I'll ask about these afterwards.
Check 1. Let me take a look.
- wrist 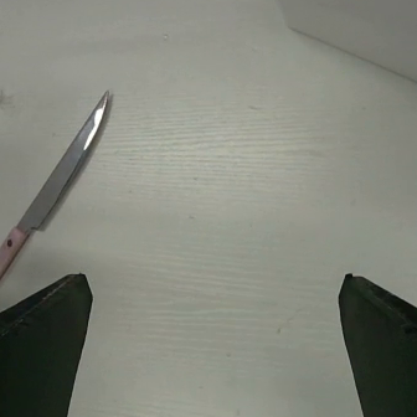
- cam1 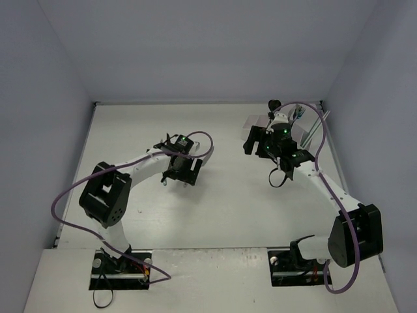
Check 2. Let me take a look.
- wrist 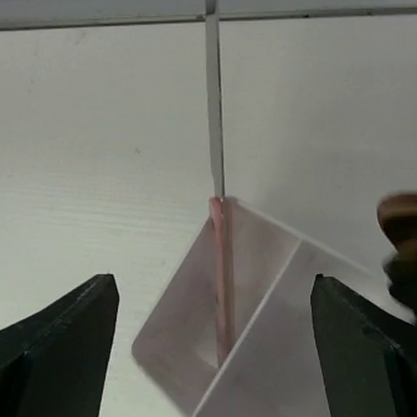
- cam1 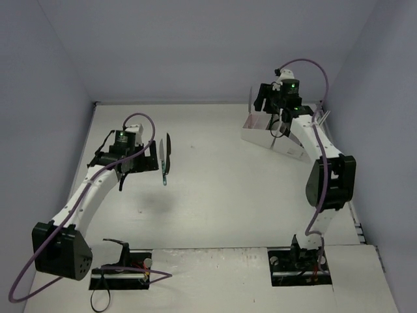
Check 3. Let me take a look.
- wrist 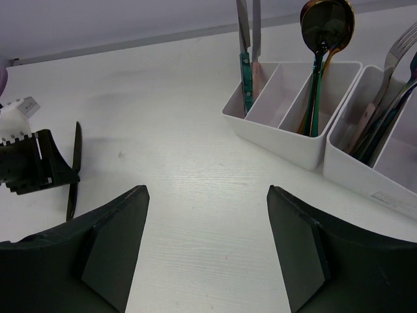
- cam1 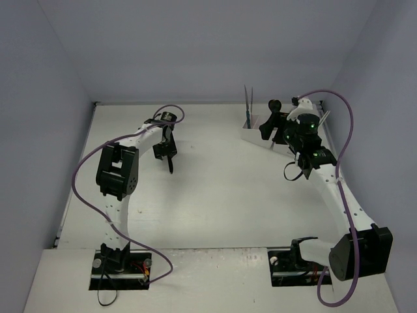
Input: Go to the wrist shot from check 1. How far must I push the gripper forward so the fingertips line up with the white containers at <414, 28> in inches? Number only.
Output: 5.0
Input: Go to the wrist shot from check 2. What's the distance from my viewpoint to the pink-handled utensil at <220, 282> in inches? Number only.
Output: 9.4
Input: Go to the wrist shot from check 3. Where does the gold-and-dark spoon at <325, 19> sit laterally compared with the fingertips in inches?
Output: right 4.4
